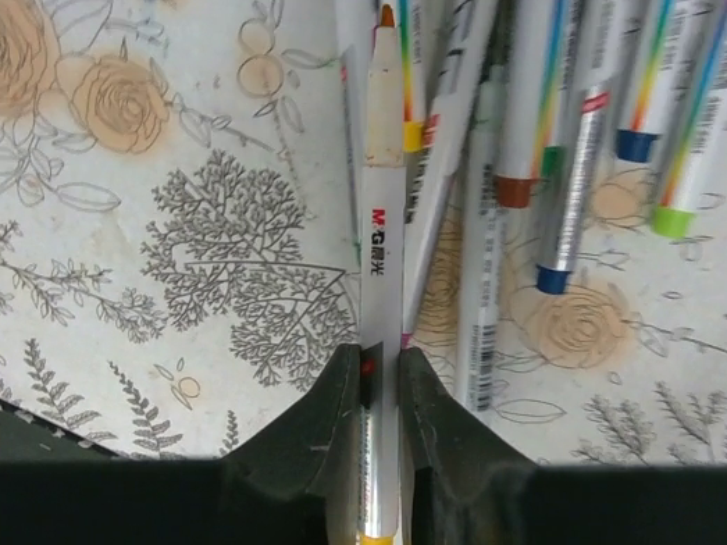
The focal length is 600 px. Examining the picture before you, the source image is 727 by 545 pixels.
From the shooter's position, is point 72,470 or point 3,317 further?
point 3,317

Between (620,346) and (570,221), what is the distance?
0.143 feet

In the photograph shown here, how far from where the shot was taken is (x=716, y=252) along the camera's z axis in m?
0.162

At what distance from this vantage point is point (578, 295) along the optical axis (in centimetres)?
17.1

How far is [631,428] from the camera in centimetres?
18.0

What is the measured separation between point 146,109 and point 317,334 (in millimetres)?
82

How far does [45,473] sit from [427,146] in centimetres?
13.5

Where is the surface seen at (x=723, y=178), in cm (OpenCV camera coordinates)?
(9.6, -2.5, 15.6)

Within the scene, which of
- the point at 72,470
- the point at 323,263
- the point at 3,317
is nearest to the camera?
the point at 72,470

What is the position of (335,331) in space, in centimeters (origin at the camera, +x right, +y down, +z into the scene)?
(-0.8, 1.8, 18.6)

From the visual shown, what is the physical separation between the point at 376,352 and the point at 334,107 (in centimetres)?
7.1

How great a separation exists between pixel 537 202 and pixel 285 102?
0.075 m

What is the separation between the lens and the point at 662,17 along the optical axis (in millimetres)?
141

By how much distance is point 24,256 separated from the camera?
0.638 ft

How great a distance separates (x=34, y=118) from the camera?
0.180 meters

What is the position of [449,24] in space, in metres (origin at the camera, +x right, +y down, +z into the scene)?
(0.022, -0.062, 0.150)

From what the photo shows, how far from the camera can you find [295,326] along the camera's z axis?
187mm

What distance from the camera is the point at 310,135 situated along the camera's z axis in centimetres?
17.0

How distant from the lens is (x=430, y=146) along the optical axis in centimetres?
15.7

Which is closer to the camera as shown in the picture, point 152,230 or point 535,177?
point 535,177

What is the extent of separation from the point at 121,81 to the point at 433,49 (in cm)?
8.8

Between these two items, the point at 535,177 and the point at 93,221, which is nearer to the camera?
the point at 535,177

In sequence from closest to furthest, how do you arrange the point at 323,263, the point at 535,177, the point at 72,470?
the point at 72,470, the point at 535,177, the point at 323,263
